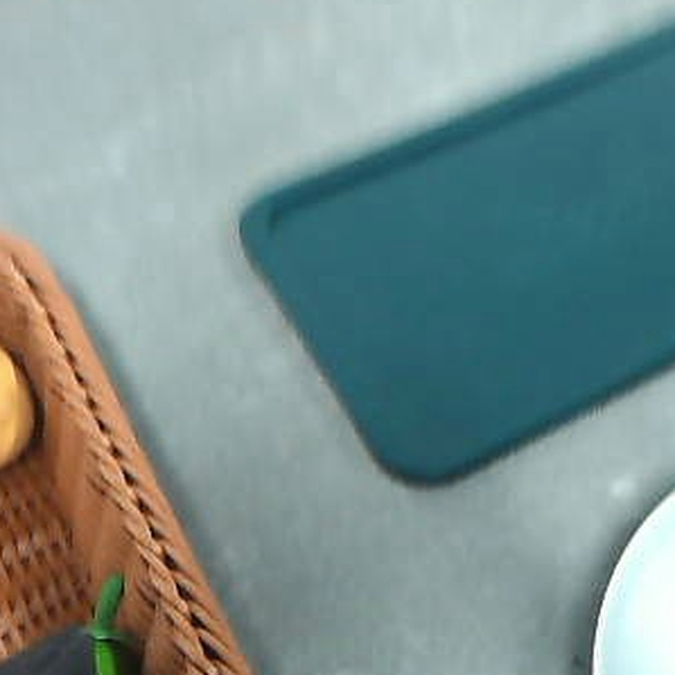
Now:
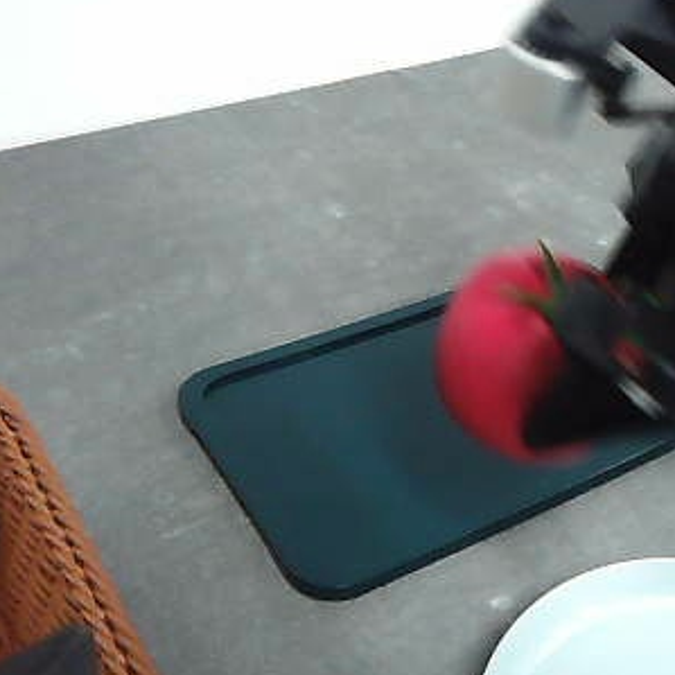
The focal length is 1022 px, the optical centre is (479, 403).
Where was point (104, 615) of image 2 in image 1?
[161, 548]
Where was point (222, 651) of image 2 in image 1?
[305, 550]
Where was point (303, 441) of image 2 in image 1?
[387, 283]
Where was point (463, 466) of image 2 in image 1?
[578, 313]
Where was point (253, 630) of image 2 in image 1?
[339, 525]
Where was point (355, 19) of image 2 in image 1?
out of view
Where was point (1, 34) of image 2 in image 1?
out of view
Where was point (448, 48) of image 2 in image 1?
out of view
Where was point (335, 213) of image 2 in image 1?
out of view
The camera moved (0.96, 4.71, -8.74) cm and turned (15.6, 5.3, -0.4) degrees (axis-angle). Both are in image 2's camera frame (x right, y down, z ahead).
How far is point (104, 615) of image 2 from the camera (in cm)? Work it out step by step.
In image 1: (161, 548)
Lens distortion: small
Corrected for the turn = (161, 548) rotated by (-15.6, -5.3, 0.4) degrees = (20, 860)
Parallax in y = 860 - 615 = 245 px
Pixels from centre = 860 - 403 = 457 px
Depth = (focal length * move down - pixels from centre * move ahead) / parallax = (1022 * 4.71 - 457 * (-8.74)) / 245 = (4813.62 - (-3994.18)) / 245 = 8807.8 / 245 = 36.0 cm
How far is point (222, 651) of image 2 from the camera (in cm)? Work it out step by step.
In image 1: (305, 550)
Lens distortion: small
Corrected for the turn = (305, 550) rotated by (-15.6, -5.3, 0.4) degrees = (184, 859)
Parallax in y = 859 - 651 = 208 px
Pixels from centre = 859 - 403 = 456 px
Depth = (focal length * move down - pixels from centre * move ahead) / parallax = (1022 * 4.71 - 456 * (-8.74)) / 208 = (4813.62 - (-3985.44)) / 208 = 8799.06 / 208 = 42.3 cm
